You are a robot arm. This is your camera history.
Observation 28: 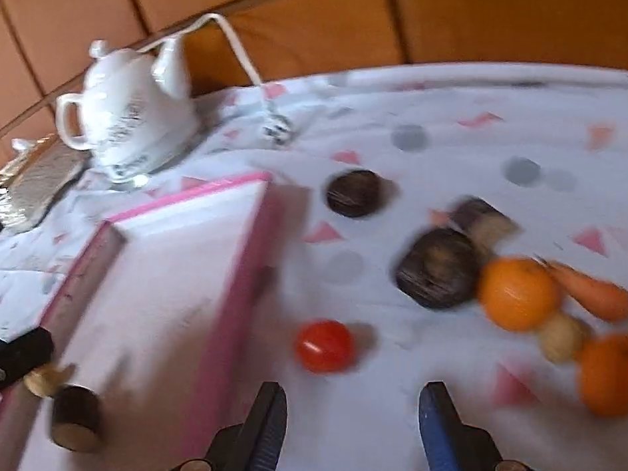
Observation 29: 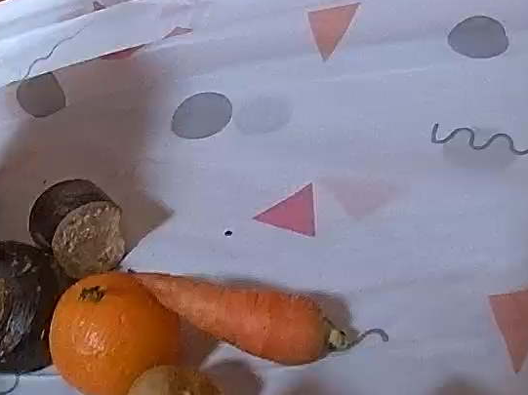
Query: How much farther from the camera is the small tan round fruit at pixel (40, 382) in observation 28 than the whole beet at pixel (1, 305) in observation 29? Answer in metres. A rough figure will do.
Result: 0.04 meters
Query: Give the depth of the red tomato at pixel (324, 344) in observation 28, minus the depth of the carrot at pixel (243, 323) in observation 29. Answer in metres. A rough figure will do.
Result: 0.03 meters
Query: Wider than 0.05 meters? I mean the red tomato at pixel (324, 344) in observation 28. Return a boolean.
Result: false
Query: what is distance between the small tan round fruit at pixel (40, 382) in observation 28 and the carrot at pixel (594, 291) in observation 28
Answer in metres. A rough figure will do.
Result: approximately 0.36 meters
